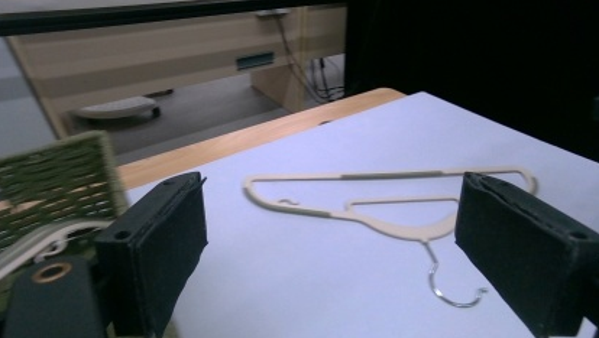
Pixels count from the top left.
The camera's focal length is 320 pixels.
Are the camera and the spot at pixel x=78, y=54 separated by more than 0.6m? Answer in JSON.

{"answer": true}

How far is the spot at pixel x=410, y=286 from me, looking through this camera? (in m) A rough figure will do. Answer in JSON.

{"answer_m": 0.31}

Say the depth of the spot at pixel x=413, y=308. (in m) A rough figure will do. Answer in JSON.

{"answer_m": 0.29}

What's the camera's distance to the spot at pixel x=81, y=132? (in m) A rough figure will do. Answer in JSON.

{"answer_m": 1.70}

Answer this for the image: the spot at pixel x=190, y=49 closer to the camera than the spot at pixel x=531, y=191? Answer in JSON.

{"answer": false}

